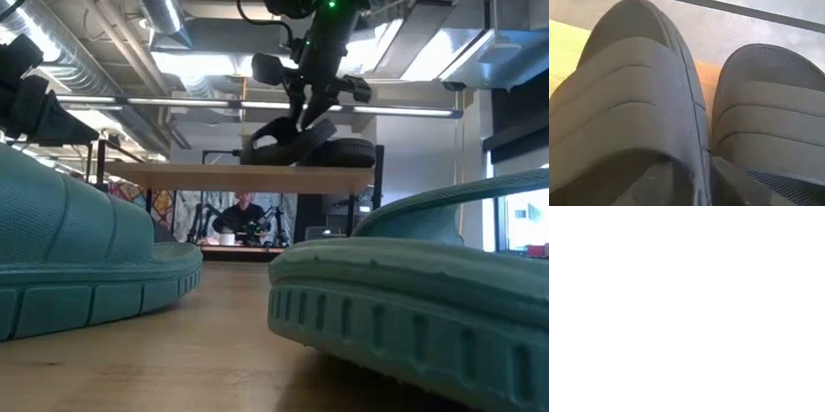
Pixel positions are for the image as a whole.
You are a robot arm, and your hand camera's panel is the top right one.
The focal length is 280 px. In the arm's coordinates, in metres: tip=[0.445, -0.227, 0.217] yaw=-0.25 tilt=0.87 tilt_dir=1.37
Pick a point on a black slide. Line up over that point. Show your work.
Black slide: at (623, 116)
Spot straight below the gripper: (698, 171)
Error right in the image ≈ -0.029 m
Error up in the image ≈ 0.021 m
Image right, in the arm's axes = (cos(yaw), sin(yaw)) = (cos(-0.25), sin(-0.25)) = (0.969, -0.247)
Image up, in the arm's axes = (-sin(yaw), cos(yaw)) = (0.247, 0.969)
Move = error right * image right + error up * image up = -0.029 * (0.969, -0.247) + 0.021 * (0.247, 0.969) = (-0.023, 0.028) m
Target = tip + move = (0.445, -0.227) + (-0.023, 0.028) = (0.422, -0.199) m
Length of the move = sqrt((-0.023)^2 + 0.028^2) = 0.036 m
Lined up before the move (within 0.02 m)? 0.036 >= 0.02, so no
